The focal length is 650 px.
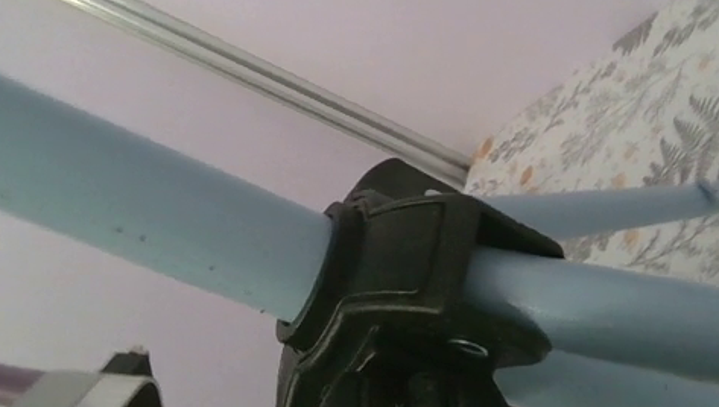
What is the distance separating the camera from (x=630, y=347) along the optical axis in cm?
8.6

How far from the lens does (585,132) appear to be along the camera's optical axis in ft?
1.93

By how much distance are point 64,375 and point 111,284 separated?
0.59m

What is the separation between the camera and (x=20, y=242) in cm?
67.4

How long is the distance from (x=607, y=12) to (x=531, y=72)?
11.9 centimetres

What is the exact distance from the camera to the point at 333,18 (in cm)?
70.3

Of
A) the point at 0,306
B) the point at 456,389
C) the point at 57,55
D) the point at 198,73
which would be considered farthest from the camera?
the point at 198,73

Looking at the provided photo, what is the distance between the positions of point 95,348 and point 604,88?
556 mm

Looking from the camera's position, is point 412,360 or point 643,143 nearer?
point 412,360

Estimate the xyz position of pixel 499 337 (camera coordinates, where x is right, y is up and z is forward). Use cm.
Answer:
(1.9, -1.8, 8.8)

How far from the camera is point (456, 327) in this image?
0.287 ft

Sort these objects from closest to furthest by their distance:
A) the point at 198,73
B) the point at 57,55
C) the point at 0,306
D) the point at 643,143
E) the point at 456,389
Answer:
the point at 456,389 < the point at 643,143 < the point at 0,306 < the point at 57,55 < the point at 198,73

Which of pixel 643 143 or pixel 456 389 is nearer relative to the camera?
pixel 456 389

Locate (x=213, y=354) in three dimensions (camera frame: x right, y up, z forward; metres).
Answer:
(-0.152, -0.159, 0.708)

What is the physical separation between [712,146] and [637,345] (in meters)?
0.40

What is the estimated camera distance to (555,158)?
0.63 m

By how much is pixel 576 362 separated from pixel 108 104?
0.73 m

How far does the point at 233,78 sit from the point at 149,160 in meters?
0.73

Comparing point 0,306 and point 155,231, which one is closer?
point 155,231

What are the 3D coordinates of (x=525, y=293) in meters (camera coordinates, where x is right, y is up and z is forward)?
(0.023, -0.013, 0.089)

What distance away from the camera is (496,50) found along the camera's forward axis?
0.67 meters

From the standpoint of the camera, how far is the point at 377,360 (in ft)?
0.30

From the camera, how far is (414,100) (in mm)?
794
